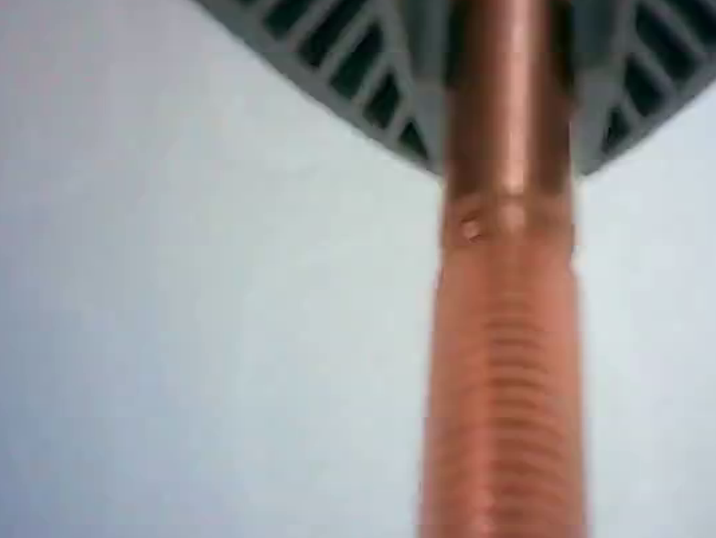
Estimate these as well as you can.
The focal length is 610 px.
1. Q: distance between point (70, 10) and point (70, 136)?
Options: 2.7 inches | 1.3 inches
1.3 inches
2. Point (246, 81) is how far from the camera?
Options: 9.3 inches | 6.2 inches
6.2 inches
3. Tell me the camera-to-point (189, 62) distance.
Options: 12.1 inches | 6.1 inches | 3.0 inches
6.1 inches
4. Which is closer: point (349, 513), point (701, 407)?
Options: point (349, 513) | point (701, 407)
point (701, 407)
